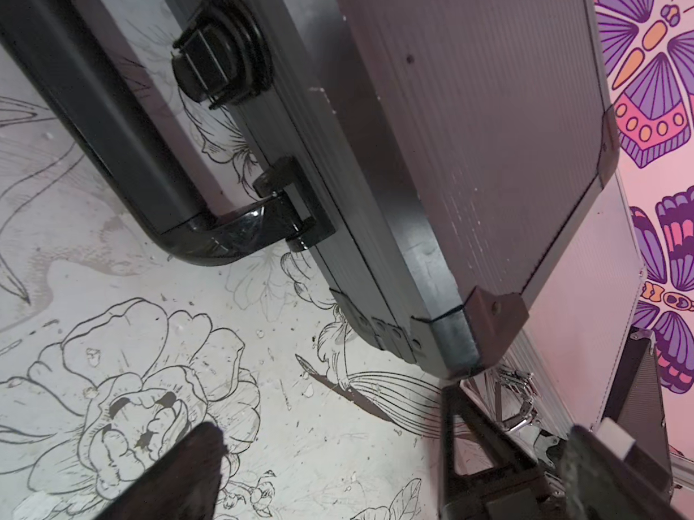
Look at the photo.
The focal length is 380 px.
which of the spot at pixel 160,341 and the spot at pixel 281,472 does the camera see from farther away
The spot at pixel 281,472

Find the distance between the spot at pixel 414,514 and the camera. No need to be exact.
30 centimetres

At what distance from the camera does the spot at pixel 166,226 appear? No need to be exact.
17 centimetres

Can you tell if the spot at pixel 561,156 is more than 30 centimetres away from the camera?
No

